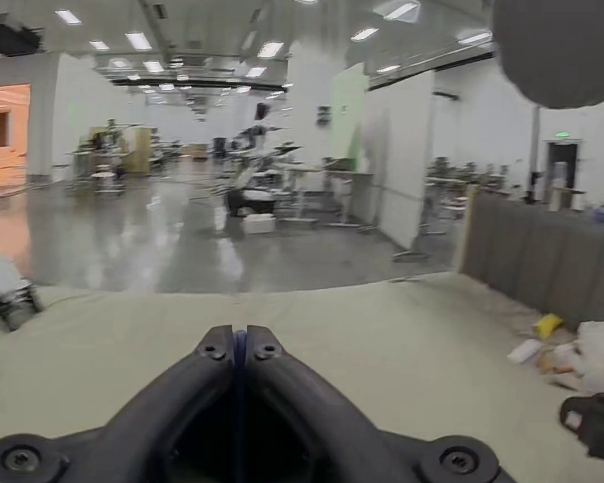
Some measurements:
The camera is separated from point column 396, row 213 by 3.33 m.
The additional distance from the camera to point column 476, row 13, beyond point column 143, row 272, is 3.17 m.
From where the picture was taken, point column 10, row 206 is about 3.26 m away.
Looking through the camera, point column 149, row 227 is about 3.32 m away.
